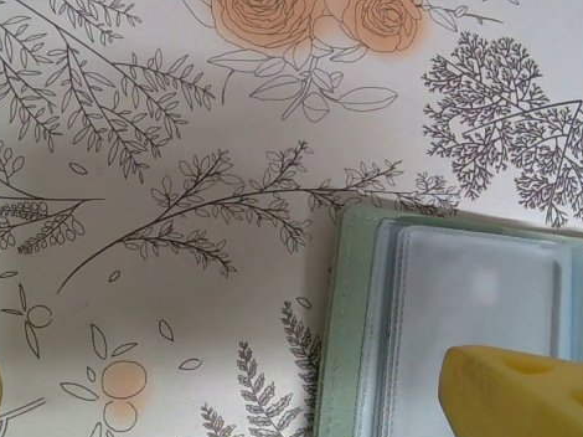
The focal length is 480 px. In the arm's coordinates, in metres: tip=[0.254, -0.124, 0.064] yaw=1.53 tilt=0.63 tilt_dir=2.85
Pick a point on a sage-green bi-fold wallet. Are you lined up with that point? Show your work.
Sage-green bi-fold wallet: at (424, 286)
Going straight down, the gripper lands at: (206, 330)
Gap right in the picture ≈ 0.065 m
Gap up in the picture ≈ 0.013 m
Picture right, in the arm's axes = (cos(yaw), sin(yaw)) = (cos(1.53), sin(1.53)) = (0.041, 0.999)
Picture up, in the arm's axes = (-sin(yaw), cos(yaw)) = (-0.999, 0.041)
Move = gap right × picture right + gap up × picture up = 0.065 × (0.041, 0.999) + 0.013 × (-0.999, 0.041) = (-0.010, 0.065) m
Target = tip + move = (0.254, -0.124) + (-0.010, 0.065) = (0.244, -0.059) m
Distance to move = √((-0.010)² + 0.065²) = 0.066 m
Lined up (within 0.02 m)? 0.066 ≥ 0.02, so no
